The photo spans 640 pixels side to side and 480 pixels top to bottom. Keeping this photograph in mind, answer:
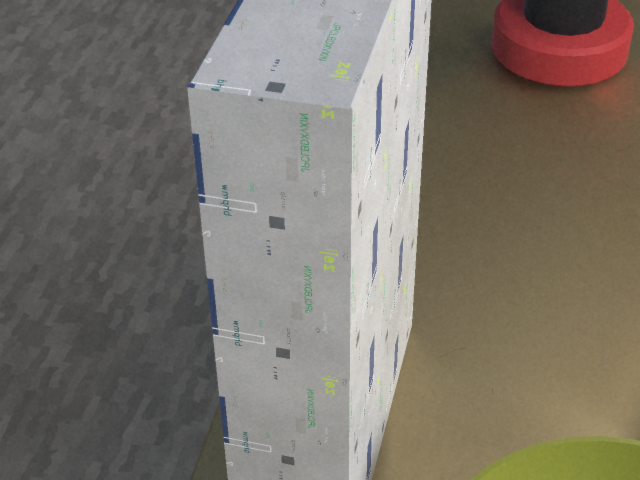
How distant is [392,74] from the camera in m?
0.485

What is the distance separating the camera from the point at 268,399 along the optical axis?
520 mm

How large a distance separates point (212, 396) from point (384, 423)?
127.4 cm

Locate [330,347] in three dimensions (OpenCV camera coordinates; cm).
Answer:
(0.4, 4.5, 48.8)

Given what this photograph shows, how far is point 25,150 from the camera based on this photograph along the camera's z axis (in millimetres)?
2407

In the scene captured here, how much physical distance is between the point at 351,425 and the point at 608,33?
0.506m

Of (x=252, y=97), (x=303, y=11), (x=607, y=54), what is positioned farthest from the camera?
(x=607, y=54)

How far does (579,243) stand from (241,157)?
408 millimetres

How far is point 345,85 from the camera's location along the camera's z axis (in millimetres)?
414

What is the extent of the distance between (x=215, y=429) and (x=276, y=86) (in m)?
0.305

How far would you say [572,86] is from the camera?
0.920 meters

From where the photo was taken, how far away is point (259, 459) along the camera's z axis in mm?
551

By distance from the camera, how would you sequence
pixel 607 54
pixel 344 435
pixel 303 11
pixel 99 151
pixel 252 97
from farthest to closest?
pixel 99 151, pixel 607 54, pixel 344 435, pixel 303 11, pixel 252 97

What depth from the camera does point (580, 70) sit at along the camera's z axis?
2.975 ft

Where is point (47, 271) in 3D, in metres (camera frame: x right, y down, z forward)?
(-0.499, 0.058, 2.133)

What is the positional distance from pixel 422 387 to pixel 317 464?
160 millimetres

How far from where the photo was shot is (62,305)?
2067 mm

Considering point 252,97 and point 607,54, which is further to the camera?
point 607,54

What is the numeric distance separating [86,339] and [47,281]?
172 mm

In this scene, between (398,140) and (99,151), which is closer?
(398,140)

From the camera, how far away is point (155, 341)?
1.999 meters

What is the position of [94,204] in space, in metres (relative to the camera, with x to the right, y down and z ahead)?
(-0.440, -0.069, 2.275)
